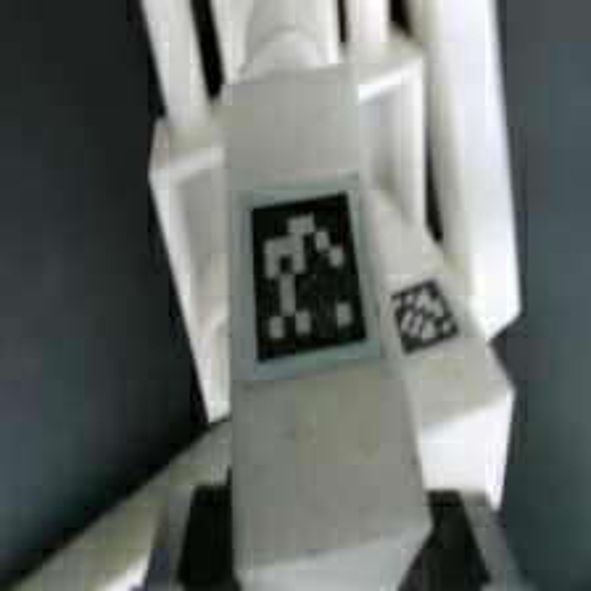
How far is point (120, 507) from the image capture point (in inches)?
8.86

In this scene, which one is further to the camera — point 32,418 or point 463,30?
point 32,418

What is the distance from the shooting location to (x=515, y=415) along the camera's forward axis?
0.270m

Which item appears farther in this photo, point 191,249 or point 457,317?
point 191,249

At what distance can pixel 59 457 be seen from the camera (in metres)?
0.210

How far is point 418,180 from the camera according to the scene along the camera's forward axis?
17.3 centimetres

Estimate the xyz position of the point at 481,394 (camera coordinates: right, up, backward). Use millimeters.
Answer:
(55, -18, -126)

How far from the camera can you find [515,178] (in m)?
0.213

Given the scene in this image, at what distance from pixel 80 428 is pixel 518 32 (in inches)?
9.16

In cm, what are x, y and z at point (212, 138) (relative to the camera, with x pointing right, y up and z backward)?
(-3.3, 3.2, -15.7)

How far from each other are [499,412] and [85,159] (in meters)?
0.160

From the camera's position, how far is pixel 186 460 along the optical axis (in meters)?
0.221

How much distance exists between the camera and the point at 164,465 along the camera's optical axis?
0.225m

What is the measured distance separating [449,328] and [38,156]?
0.160 meters

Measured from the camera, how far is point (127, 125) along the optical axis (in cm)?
16.7

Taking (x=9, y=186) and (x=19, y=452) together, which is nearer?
(x=9, y=186)

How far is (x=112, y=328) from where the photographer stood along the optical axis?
0.634 ft

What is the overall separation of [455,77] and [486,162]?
0.091 feet

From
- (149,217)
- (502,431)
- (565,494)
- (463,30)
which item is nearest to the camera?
(502,431)

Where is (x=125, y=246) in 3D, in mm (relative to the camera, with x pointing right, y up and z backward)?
(-76, 11, -182)

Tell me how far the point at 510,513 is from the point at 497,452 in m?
0.207

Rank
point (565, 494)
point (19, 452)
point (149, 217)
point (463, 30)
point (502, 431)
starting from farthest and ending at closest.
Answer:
point (565, 494)
point (19, 452)
point (149, 217)
point (463, 30)
point (502, 431)

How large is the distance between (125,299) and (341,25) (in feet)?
0.383
